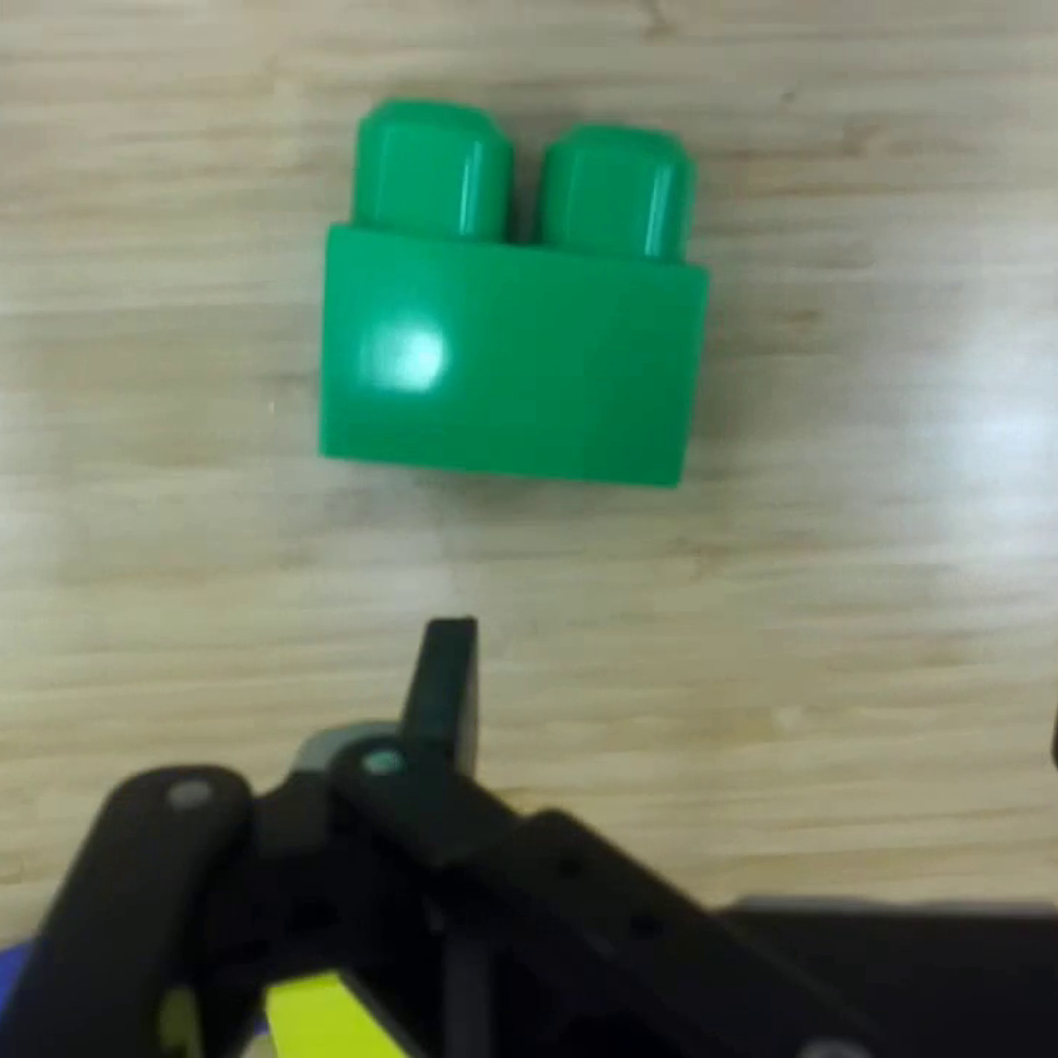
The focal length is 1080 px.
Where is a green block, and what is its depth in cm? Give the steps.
Pixel: (526, 359)
Edges: (325, 272), (705, 315)
Apparent span = √((705 - 325)² + (315 - 272)²) = 382 px
Actual span ≈ 6.3 cm
Distance = focal length × actual span / apparent span = 1080 × 6.3 / 382 = 17.8 cm
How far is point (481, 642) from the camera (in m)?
0.233
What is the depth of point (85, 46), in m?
0.188
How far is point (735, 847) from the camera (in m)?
0.256
